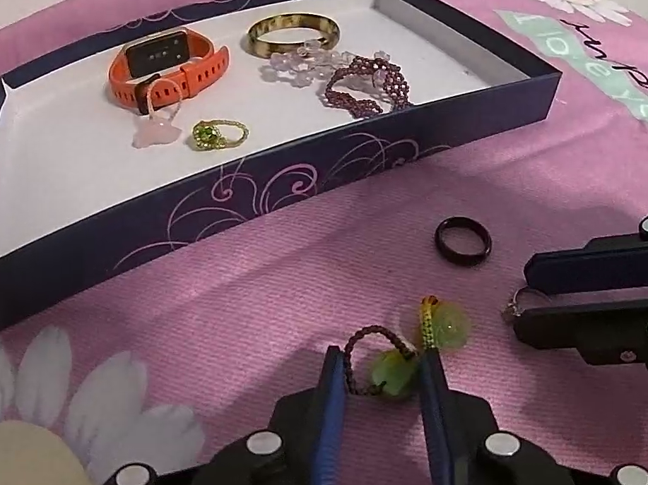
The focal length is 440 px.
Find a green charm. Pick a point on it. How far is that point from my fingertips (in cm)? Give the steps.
Where the fingertips would meet: pixel (379, 365), depth ~ 13.1 cm
Green charm: pixel (394, 375), depth ~ 12.2 cm
Forward = object depth - fingertip depth = 12.2 - 13.1 = -0.9 cm
Right of the fingertips ~ 0.4 cm
Down from the fingertips ~ 0.0 cm
Total distance = sqrt(forward**2 + right**2 + down**2) = sqrt((-0.9)**2 + 0.4**2 + 0.0**2) = 1.0 cm
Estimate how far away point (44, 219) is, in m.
0.152
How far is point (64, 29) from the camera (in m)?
0.243
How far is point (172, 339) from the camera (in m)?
0.129
